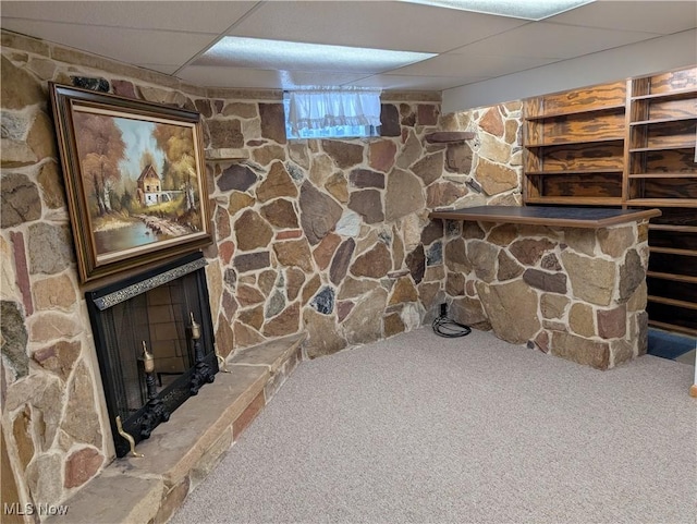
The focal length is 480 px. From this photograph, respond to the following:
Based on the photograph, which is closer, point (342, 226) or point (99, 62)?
point (99, 62)

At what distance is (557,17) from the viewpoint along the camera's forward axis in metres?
1.90

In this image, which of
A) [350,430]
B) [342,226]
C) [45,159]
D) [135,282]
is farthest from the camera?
[342,226]

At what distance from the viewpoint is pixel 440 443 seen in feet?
7.79

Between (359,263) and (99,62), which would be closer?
(99,62)

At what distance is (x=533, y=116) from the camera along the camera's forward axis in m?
4.20

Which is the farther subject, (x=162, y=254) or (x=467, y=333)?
(x=467, y=333)

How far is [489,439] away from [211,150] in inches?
86.5

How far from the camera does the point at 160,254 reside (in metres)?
2.30

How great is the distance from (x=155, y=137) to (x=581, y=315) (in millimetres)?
2747

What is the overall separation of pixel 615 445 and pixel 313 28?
90.1 inches

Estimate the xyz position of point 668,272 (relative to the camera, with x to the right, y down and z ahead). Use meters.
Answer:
(2.53, 0.09, 3.81)

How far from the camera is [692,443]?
2250 millimetres

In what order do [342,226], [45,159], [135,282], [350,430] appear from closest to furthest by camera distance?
1. [45,159]
2. [135,282]
3. [350,430]
4. [342,226]

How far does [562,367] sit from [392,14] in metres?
2.46

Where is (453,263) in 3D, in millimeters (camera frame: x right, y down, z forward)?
(877, 9, 4016)

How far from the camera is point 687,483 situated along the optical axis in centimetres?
199

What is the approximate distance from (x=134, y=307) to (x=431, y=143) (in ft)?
8.41

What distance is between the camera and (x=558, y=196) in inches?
171

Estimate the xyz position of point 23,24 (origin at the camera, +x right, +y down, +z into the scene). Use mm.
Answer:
(-1051, -768, 1556)

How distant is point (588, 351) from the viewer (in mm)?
3115

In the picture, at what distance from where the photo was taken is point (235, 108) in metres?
2.99

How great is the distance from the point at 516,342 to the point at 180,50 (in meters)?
2.89
